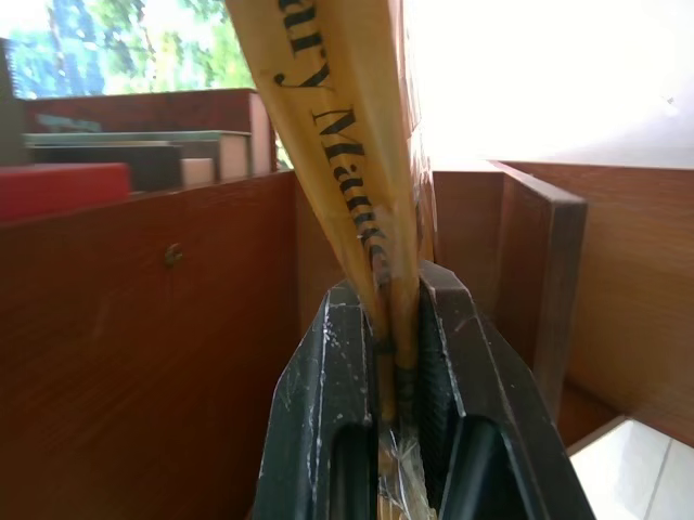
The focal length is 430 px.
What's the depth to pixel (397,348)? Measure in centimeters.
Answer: 7 centimetres
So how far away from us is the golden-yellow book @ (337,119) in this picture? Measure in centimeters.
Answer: 6 centimetres
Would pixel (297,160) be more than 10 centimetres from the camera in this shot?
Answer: no
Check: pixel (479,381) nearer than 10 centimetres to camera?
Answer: yes
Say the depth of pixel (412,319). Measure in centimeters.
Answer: 7 centimetres
